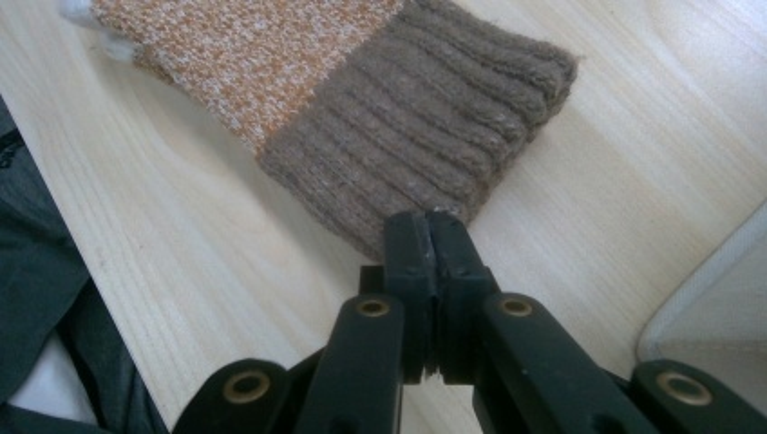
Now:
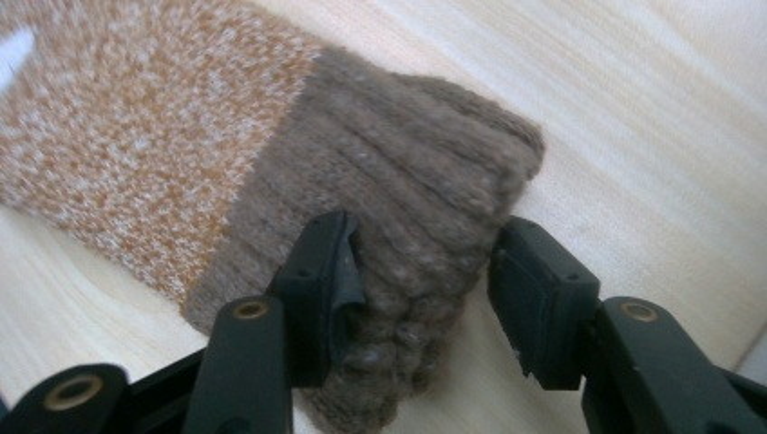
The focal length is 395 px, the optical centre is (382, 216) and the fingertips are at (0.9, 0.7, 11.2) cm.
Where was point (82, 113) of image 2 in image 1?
out of view
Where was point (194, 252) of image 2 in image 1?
[279, 109]
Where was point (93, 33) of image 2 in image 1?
out of view
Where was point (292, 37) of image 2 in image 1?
out of view
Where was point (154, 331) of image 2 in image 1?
[216, 191]
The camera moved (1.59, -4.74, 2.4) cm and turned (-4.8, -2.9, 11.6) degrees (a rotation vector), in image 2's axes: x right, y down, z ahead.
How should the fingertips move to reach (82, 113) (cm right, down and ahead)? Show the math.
In image 1: out of view, so can't triangulate
Estimated depth: about 11.9 cm
Right of the camera: about -9.2 cm
Down from the camera: about -3.2 cm
Offset = (right, down, depth) - fingertips = (-9.2, -3.2, 11.9) - (0.9, 0.7, 11.2) = (-10.1, -3.9, 0.7) cm
If I closed now, would that point be between the fingertips? no
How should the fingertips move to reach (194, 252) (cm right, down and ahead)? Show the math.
In image 1: (279, 109)
Lens distortion: small
Without the rotation = (279, 109) rotated by (4.8, 2.9, -11.6) degrees = (275, 96)
Shift in y = 96 - 252 = -156 px
Pixels from centre = 96 - 216 = -120 px
Depth = (focal length * move down - pixels from centre * move ahead) / shift = (395 * (-4.74) - (-120) * 2.4) / (-156) = (-1872.3 - (-288)) / (-156) = -1584.3 / (-156) = 10.2 cm
Right of the camera = (x - centre x) * depth / focal length = (194 - 382) * 10.2 / 395 = -4.9 cm
Down from the camera = (y - centre y) * depth / focal length = (252 - 216) * 10.2 / 395 = 0.9 cm
Offset = (right, down, depth) - fingertips = (-4.9, 0.9, 10.2) - (0.9, 0.7, 11.2) = (-5.8, 0.2, -1.0) cm
If I closed now, would that point be between the fingertips? no
